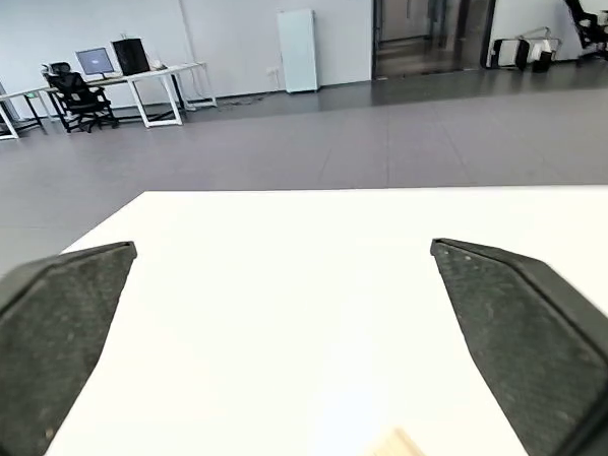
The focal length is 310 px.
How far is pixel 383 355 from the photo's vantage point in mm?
235

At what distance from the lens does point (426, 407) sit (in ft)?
0.642

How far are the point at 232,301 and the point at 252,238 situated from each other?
0.394 feet

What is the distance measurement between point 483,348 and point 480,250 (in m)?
0.023

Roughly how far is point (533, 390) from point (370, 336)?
0.206 m

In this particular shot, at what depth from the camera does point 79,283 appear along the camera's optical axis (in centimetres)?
7.1

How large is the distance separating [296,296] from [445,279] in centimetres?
23.6

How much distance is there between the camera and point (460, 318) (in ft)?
0.266

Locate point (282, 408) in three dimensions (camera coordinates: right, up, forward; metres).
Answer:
(-0.015, -0.127, 0.211)

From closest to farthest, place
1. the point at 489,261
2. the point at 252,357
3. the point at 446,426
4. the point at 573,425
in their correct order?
1. the point at 573,425
2. the point at 489,261
3. the point at 446,426
4. the point at 252,357

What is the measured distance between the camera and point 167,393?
23.3cm

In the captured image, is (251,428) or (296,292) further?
(296,292)

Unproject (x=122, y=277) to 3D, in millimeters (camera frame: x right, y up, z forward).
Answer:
(-52, -14, 88)

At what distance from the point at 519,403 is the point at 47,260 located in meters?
0.103

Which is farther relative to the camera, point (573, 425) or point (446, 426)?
point (446, 426)

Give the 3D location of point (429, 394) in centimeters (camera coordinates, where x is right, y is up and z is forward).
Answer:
(8.5, -11.2, 20.3)

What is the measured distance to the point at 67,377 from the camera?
0.065 metres

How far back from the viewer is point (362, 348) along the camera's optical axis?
24.4 cm

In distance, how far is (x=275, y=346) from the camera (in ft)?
0.852

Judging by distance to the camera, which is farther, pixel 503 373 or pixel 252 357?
pixel 252 357

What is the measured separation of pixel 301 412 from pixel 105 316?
17.2 centimetres

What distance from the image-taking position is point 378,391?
211mm

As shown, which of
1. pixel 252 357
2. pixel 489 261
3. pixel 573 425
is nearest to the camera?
pixel 573 425
